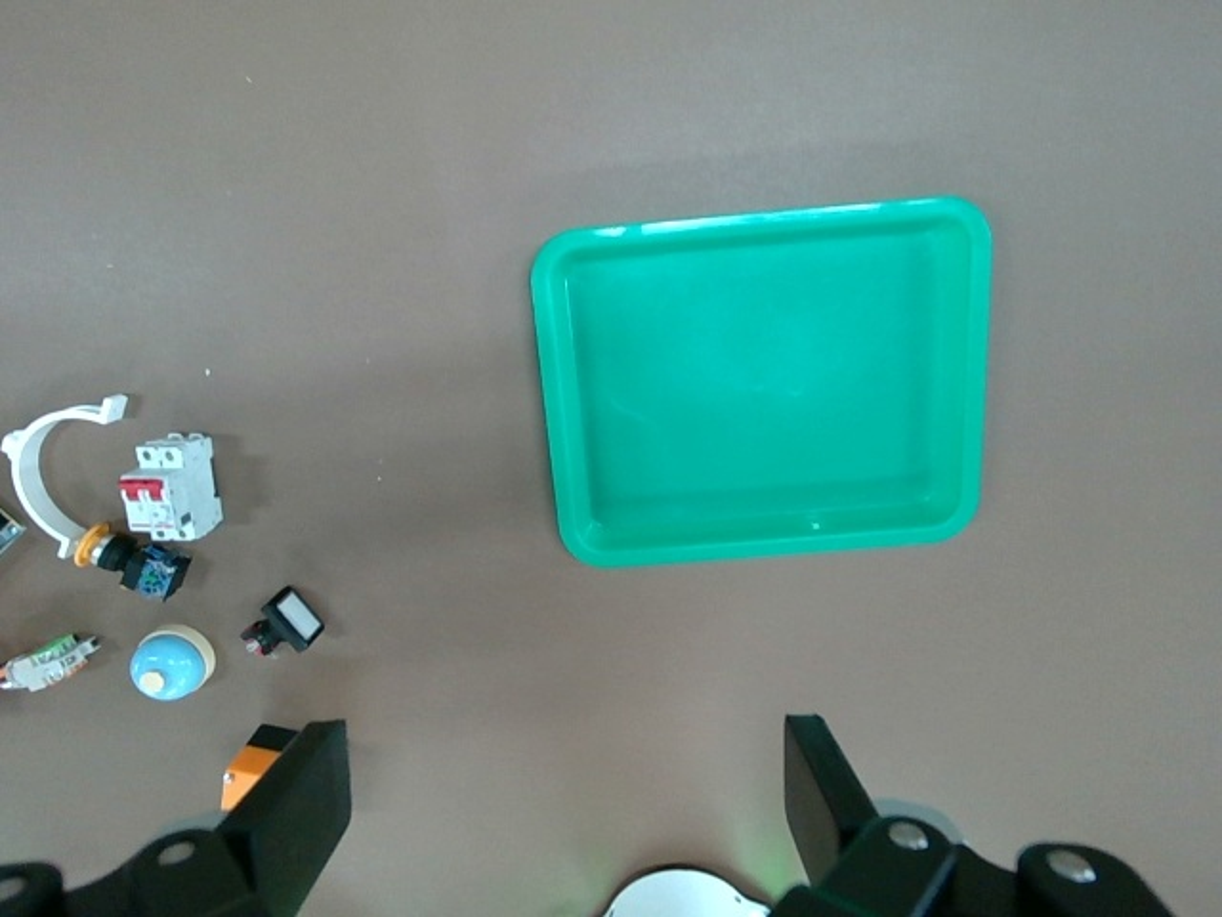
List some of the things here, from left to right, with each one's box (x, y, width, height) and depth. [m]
1. white curved plastic clamp: [0, 394, 128, 164], 0.589 m
2. white circuit breaker: [0, 634, 99, 58], 0.636 m
3. white terminal block: [118, 434, 105, 107], 0.554 m
4. blue round push button: [130, 625, 86, 76], 0.627 m
5. green plastic tray: [531, 199, 460, 366], 0.578 m

